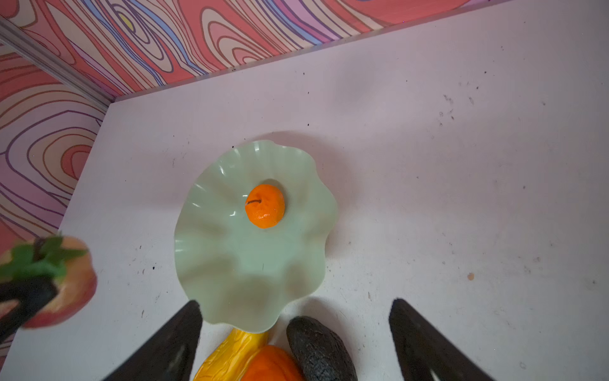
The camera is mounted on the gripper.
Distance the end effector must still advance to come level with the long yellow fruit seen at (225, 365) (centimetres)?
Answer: 7.4 cm
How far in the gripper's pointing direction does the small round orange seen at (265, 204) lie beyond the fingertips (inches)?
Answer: 7.7 in
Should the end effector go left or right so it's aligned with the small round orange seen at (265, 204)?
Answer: Left
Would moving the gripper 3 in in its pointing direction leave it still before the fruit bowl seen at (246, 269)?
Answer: Yes
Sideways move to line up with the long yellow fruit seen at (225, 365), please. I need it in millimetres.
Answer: 78 mm to the left
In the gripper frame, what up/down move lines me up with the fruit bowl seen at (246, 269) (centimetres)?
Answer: 15.8 cm down
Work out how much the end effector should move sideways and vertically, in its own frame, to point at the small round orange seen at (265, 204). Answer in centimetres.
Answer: 3.7 cm to the left, then 6.5 cm down
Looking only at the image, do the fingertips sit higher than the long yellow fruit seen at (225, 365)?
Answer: Yes
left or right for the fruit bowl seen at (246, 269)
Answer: Left
